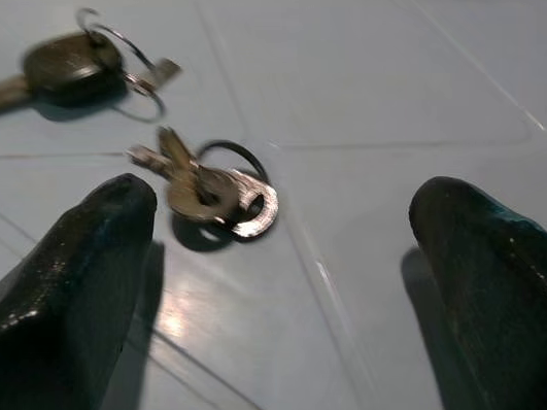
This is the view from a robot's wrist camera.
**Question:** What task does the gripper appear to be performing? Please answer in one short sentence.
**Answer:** It appears to be positioning itself to pick up a small bunch of keys.

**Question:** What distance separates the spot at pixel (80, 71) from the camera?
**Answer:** 0.132 m

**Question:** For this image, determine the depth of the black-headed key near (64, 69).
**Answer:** 0.132 m

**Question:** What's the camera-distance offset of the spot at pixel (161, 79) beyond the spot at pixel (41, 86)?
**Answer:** 0.021 m

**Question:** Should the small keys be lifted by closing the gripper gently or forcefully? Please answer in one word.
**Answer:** Gently

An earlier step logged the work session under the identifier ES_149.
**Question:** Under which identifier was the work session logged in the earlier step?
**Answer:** ES_149

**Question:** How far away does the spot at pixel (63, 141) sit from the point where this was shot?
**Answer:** 0.127 m

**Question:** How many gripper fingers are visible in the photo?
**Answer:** Two fingers

